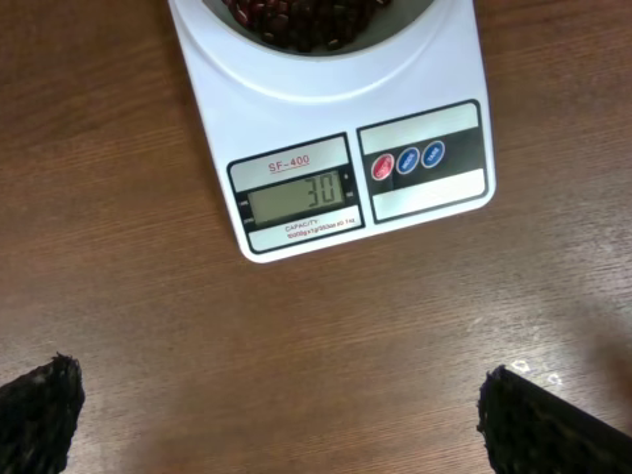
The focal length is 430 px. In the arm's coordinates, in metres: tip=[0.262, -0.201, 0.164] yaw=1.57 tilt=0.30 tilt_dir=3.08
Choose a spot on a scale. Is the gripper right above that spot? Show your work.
Scale: at (348, 129)
Going straight down, the gripper lands at: (282, 254)
Offset right in the picture: about 0.035 m
Offset up in the picture: about 0.071 m
Picture right, in the arm's axes = (cos(yaw), sin(yaw)) = (cos(1.57), sin(1.57)) = (0.001, 1.000)
Picture up, in the arm's axes = (-sin(yaw), cos(yaw)) = (-1.000, 0.001)
Move = offset right * picture right + offset up * picture up = 0.035 * (0.001, 1.000) + 0.071 * (-1.000, 0.001) = (-0.071, 0.035) m
Goal = tip + move = (0.262, -0.201) + (-0.071, 0.035) = (0.191, -0.166) m
Length of the move = sqrt((-0.071)^2 + 0.035^2) = 0.079 m
Lined up (within 0.02 m)? 0.079 >= 0.02, so no
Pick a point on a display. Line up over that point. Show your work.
Display: at (312, 192)
Going straight down, the gripper lands at: (282, 254)
Offset right in the picture: about 0.016 m
Offset up in the picture: about 0.036 m
Picture right, in the arm's axes = (cos(yaw), sin(yaw)) = (cos(1.57), sin(1.57)) = (0.001, 1.000)
Picture up, in the arm's axes = (-sin(yaw), cos(yaw)) = (-1.000, 0.001)
Move = offset right * picture right + offset up * picture up = 0.016 * (0.001, 1.000) + 0.036 * (-1.000, 0.001) = (-0.036, 0.016) m
Goal = tip + move = (0.262, -0.201) + (-0.036, 0.016) = (0.226, -0.185) m
Length of the move = sqrt((-0.036)^2 + 0.016^2) = 0.039 m
Already lined up (within 0.02 m)? 0.039 >= 0.02, so no
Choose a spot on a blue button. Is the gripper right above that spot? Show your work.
Blue button: at (436, 150)
Going straight down, the gripper lands at: (282, 254)
Offset right in the picture: about 0.085 m
Offset up in the picture: about 0.061 m
Picture right, in the arm's axes = (cos(yaw), sin(yaw)) = (cos(1.57), sin(1.57)) = (0.001, 1.000)
Picture up, in the arm's axes = (-sin(yaw), cos(yaw)) = (-1.000, 0.001)
Move = offset right * picture right + offset up * picture up = 0.085 * (0.001, 1.000) + 0.061 * (-1.000, 0.001) = (-0.061, 0.085) m
Goal = tip + move = (0.262, -0.201) + (-0.061, 0.085) = (0.201, -0.116) m
Length of the move = sqrt((-0.061)^2 + 0.085^2) = 0.105 m
Lined up (within 0.02 m)? 0.105 >= 0.02, so no
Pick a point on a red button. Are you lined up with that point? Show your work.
Red button: at (383, 165)
Going straight down, the gripper lands at: (282, 254)
Offset right in the picture: about 0.056 m
Offset up in the picture: about 0.052 m
Picture right, in the arm's axes = (cos(yaw), sin(yaw)) = (cos(1.57), sin(1.57)) = (0.001, 1.000)
Picture up, in the arm's axes = (-sin(yaw), cos(yaw)) = (-1.000, 0.001)
Move = offset right * picture right + offset up * picture up = 0.056 * (0.001, 1.000) + 0.052 * (-1.000, 0.001) = (-0.052, 0.056) m
Goal = tip + move = (0.262, -0.201) + (-0.052, 0.056) = (0.210, -0.145) m
Length of the move = sqrt((-0.052)^2 + 0.056^2) = 0.076 m
Lined up (within 0.02 m)? 0.076 >= 0.02, so no
